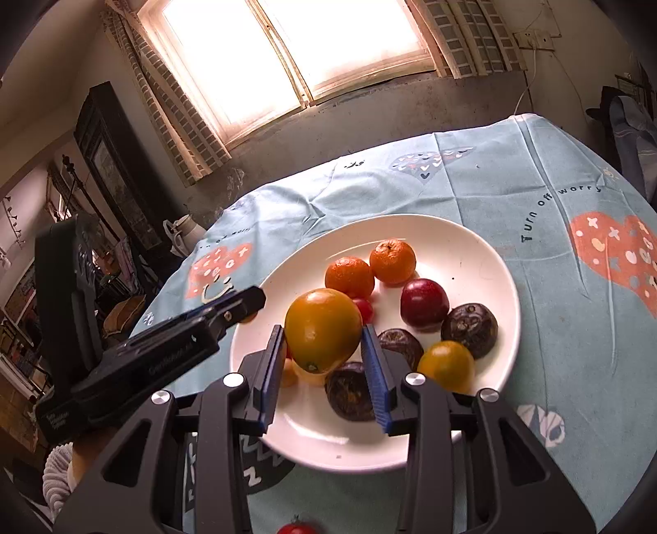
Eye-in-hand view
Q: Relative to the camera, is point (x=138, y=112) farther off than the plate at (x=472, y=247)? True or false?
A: True
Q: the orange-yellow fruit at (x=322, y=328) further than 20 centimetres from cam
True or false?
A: False
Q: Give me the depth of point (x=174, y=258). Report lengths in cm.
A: Seen from the camera, point (x=174, y=258) lies at a depth of 151.1 centimetres.
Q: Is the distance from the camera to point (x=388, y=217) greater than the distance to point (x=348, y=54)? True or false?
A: False
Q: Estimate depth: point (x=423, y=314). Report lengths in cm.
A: From where the picture was taken, point (x=423, y=314) is about 17.1 centimetres away.
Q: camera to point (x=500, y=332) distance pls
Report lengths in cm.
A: In camera coordinates, point (x=500, y=332) has a depth of 14.2 centimetres.
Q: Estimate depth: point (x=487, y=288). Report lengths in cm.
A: From the lens, point (x=487, y=288) is about 17.6 centimetres away.
